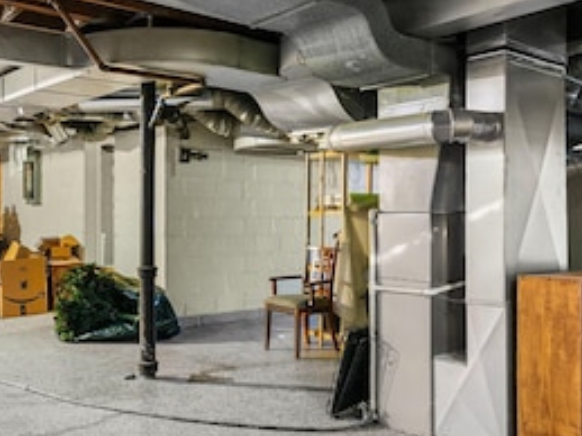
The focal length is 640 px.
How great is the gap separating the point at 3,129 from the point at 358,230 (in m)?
4.26

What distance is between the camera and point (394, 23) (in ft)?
11.3

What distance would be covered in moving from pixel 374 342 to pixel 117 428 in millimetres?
1619

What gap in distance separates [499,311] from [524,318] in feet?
0.42

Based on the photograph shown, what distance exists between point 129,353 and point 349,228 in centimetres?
221

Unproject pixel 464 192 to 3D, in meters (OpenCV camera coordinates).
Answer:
(0.98, -0.16, 3.92)

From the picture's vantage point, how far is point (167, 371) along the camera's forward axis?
4947 mm

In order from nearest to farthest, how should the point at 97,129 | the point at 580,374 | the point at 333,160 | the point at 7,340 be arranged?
the point at 580,374 < the point at 7,340 < the point at 97,129 < the point at 333,160

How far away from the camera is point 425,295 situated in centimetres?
380

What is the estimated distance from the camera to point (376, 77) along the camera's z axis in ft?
12.1

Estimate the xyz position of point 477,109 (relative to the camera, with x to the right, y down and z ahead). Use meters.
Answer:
(0.99, -0.60, 3.64)

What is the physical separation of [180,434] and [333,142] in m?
1.88

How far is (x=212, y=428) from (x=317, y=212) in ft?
14.2

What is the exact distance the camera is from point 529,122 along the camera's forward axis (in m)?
3.69

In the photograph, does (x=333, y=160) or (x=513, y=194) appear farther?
(x=333, y=160)

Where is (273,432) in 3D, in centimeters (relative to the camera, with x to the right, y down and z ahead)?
(-13, 122, 370)

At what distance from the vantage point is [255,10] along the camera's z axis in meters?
2.98

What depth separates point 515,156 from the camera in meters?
3.61

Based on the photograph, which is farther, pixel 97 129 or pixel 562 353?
pixel 97 129

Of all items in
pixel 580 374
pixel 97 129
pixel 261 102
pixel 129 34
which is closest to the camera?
pixel 580 374

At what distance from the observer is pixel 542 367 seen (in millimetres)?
3385

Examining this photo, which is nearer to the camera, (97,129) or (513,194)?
(513,194)

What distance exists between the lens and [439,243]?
150 inches
